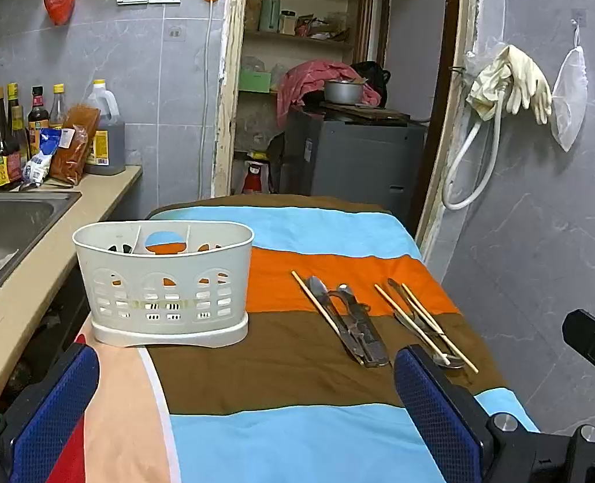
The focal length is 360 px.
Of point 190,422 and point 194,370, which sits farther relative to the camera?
point 194,370

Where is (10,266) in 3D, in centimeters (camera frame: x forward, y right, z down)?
(40.9, -42.9, 3.7)

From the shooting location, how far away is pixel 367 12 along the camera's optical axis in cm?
183.9

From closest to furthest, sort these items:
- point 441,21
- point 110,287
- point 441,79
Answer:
point 110,287 → point 441,79 → point 441,21

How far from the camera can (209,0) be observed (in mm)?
739

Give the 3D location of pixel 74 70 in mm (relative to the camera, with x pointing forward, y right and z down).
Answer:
(743, -585, -473)

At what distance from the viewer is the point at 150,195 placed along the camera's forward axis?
3.137ft

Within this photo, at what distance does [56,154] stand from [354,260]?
74.3cm

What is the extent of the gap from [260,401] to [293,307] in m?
0.17

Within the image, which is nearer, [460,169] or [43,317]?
[43,317]

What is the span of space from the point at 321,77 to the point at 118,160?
1354mm

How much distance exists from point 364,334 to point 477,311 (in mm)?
817

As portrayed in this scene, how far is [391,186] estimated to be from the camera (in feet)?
4.98

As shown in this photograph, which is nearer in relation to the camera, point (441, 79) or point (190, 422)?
point (190, 422)

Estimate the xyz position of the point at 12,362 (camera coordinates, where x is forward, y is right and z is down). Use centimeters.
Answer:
(28.8, -31.4, 13.8)

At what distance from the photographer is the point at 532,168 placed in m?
0.83

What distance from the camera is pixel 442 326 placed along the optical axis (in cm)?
46.7

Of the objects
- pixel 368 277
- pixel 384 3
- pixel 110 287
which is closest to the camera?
pixel 110 287

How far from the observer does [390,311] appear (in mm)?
496

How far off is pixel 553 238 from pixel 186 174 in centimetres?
102.2

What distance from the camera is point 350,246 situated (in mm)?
640

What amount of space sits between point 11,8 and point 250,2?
1546mm

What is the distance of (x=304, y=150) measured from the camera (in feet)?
4.95
